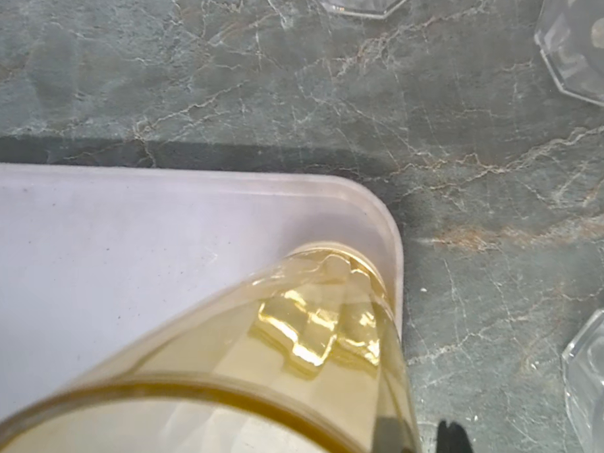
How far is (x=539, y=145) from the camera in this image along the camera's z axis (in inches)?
7.14

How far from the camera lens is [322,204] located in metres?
0.206

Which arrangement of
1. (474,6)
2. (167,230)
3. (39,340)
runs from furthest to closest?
(39,340) → (167,230) → (474,6)

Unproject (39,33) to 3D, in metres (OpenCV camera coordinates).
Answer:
(-0.115, -0.084, 0.235)

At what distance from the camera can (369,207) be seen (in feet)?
0.655

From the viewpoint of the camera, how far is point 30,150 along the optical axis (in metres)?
0.242

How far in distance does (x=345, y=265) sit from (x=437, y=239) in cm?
4.4

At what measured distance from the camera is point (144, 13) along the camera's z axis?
222mm

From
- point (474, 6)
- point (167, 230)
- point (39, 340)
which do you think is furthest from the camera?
point (39, 340)

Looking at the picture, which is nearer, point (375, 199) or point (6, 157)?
point (375, 199)

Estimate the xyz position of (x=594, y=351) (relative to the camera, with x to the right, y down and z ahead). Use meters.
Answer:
(0.135, 0.056, 0.183)

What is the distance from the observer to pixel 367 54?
198mm

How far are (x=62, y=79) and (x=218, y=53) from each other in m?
0.073

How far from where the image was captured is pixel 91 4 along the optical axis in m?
0.228

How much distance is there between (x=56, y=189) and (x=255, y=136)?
0.303 feet

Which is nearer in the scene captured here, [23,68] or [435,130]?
[435,130]

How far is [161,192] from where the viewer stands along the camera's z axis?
22.5 cm

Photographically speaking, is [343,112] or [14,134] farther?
[14,134]

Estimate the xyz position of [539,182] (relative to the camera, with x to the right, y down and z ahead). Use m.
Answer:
(0.108, -0.019, 0.183)

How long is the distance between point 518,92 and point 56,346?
24.0 centimetres

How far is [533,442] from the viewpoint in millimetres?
195

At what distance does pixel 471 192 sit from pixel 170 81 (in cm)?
14.6

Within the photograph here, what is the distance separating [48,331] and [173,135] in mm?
103
